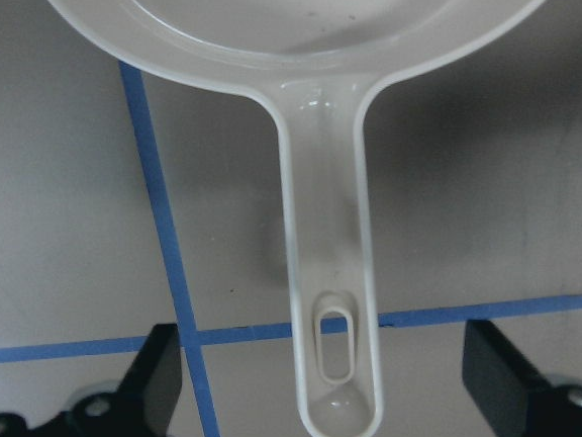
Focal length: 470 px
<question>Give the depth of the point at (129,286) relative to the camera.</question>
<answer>10.3in</answer>
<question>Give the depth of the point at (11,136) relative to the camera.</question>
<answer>9.3in</answer>
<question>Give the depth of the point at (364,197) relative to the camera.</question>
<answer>6.8in</answer>
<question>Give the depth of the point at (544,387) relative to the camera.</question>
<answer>4.3in</answer>
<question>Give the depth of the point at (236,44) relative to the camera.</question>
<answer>8.5in</answer>
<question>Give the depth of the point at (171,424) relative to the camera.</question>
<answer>11.4in</answer>
